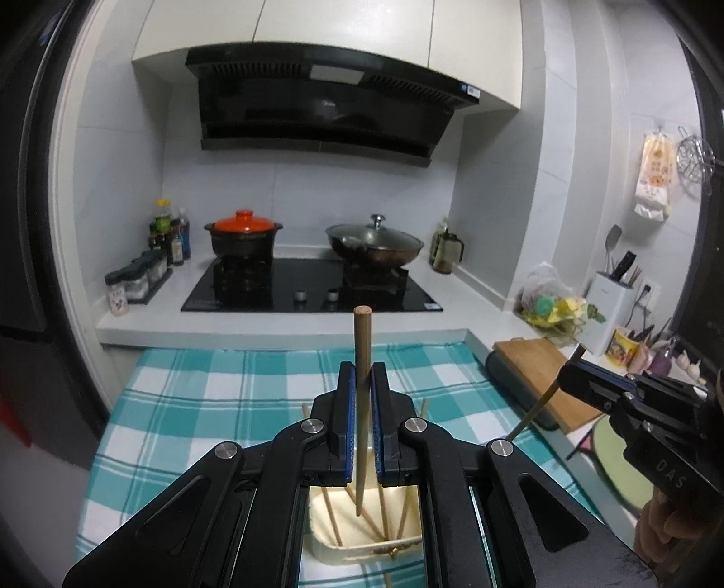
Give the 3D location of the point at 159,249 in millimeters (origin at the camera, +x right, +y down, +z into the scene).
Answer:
(-674, -168, 750)

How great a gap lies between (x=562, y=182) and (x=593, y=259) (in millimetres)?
281

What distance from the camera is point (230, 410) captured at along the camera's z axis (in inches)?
17.57

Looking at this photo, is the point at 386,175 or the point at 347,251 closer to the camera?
the point at 347,251

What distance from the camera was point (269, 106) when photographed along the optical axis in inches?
27.56

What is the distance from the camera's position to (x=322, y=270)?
980mm

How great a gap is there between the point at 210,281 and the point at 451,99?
0.965 m

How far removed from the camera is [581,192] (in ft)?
2.211

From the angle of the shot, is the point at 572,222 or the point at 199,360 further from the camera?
the point at 572,222

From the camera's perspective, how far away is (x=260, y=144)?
2.761 ft

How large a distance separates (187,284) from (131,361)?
0.997 ft

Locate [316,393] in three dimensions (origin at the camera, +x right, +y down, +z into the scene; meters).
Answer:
(-0.086, 0.186, 0.526)

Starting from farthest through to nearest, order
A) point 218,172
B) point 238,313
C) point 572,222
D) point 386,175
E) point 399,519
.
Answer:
point 386,175, point 218,172, point 572,222, point 238,313, point 399,519

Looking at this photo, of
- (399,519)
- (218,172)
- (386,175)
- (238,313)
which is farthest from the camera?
(386,175)

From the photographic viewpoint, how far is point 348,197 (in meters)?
1.072

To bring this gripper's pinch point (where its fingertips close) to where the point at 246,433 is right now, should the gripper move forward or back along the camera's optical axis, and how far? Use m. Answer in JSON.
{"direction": "forward", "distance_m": 0.278}

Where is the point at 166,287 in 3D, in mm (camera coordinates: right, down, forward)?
(-597, -37, 714)

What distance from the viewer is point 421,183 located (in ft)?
3.633

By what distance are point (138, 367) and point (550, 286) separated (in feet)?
3.813

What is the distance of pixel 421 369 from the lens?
637 millimetres

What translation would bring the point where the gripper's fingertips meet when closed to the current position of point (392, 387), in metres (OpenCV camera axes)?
(0.070, 0.154, 0.445)

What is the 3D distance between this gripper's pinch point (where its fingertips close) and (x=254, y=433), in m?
0.386

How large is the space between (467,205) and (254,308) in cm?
91.2

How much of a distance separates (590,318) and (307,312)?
884 mm

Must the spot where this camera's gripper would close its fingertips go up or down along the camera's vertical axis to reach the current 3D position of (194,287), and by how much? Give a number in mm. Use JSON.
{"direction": "up", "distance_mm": 71}

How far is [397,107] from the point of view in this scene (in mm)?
778
